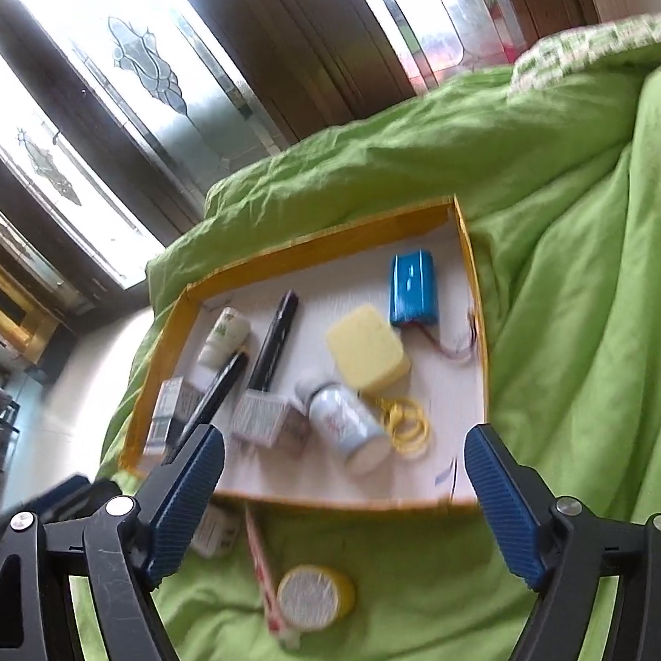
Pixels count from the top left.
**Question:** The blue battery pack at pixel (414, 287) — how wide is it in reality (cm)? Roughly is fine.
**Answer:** Approximately 4 cm.

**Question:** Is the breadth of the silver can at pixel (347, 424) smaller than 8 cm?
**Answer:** yes

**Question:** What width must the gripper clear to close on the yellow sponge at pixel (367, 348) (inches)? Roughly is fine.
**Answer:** Somewhere near 2 in.

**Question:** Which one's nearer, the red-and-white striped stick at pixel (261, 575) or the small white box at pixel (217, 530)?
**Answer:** Pretty sure it's the red-and-white striped stick.

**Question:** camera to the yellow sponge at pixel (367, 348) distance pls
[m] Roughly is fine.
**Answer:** Approximately 0.26 m.

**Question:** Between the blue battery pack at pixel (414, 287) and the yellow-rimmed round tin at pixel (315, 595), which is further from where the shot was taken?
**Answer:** I'd go with the blue battery pack.

